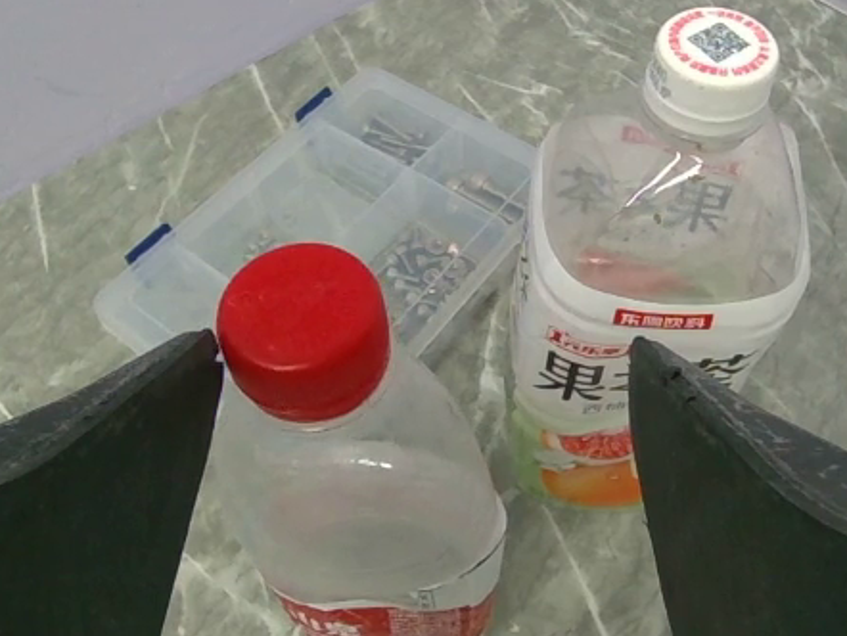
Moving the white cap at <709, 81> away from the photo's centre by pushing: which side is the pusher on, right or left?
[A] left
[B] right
[A]

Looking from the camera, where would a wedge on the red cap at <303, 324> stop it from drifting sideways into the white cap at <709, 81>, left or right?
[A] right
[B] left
[A]

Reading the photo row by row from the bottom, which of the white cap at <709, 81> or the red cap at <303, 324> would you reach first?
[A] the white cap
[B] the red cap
[B]

